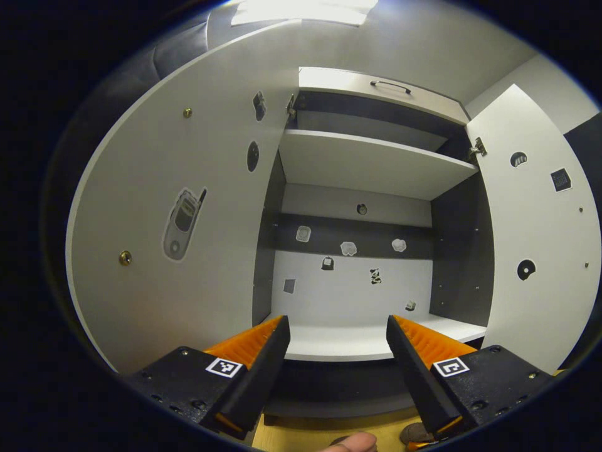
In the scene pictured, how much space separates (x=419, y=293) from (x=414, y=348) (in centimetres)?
54.1

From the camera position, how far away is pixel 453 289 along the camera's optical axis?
1.294ft

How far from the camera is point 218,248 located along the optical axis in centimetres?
16.8

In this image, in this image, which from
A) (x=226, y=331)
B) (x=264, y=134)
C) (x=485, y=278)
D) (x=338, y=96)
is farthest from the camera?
(x=338, y=96)

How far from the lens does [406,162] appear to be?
0.398 meters

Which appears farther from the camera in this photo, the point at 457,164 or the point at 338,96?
the point at 338,96

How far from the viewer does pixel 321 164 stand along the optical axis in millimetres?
475

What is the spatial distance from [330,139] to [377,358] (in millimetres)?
469

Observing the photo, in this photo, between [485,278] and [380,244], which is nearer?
[485,278]

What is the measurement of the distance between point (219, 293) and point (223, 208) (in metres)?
0.088

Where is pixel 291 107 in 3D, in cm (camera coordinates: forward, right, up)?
(35.4, -3.3, 28.0)

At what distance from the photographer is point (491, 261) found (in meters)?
0.270

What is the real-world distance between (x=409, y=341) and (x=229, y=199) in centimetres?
19.3

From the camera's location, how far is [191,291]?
0.397 feet

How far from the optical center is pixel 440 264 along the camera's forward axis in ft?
1.567

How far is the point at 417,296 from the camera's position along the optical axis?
503mm

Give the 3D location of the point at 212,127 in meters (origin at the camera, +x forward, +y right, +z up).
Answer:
(0.122, -0.069, 0.081)

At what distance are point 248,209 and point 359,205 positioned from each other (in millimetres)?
416

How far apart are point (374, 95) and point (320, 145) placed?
8.53 inches

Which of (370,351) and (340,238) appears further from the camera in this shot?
(340,238)

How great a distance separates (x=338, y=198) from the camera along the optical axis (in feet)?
1.912

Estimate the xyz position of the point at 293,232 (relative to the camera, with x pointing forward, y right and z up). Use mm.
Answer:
(565, -23, -21)

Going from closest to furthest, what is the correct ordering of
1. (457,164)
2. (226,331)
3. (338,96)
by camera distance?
1. (226,331)
2. (457,164)
3. (338,96)
